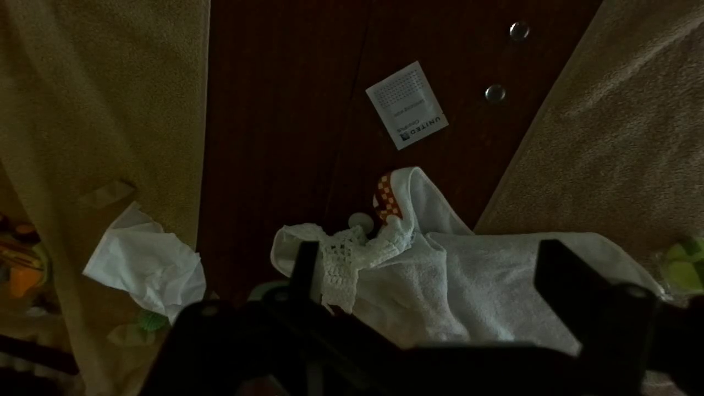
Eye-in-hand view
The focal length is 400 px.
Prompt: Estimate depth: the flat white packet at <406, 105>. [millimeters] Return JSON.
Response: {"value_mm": 450}

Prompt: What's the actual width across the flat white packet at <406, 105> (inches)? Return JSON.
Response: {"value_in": 2.5}

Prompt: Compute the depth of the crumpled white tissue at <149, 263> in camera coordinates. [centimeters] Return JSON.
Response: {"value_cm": 52.6}

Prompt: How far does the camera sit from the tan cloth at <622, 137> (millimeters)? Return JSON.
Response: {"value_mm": 445}

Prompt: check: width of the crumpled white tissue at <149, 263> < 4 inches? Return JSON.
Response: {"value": false}

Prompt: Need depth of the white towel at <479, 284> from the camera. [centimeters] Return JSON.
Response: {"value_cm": 53.0}

